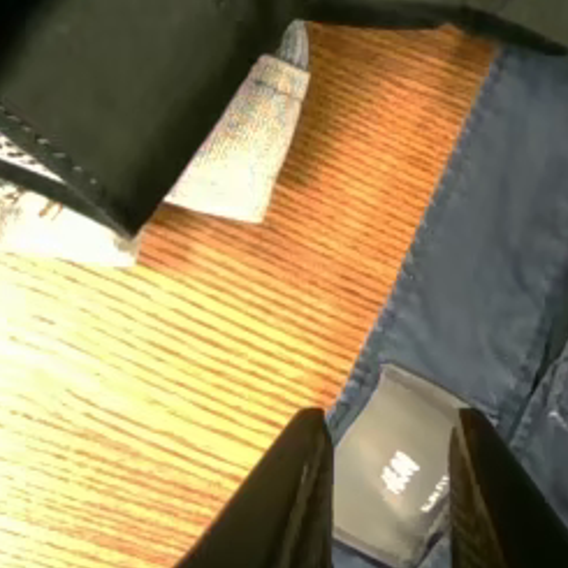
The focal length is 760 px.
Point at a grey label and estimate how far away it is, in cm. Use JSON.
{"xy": [392, 443], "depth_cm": 17.5}
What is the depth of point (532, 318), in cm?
17.7
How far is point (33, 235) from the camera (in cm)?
14.8
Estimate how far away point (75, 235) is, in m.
0.147
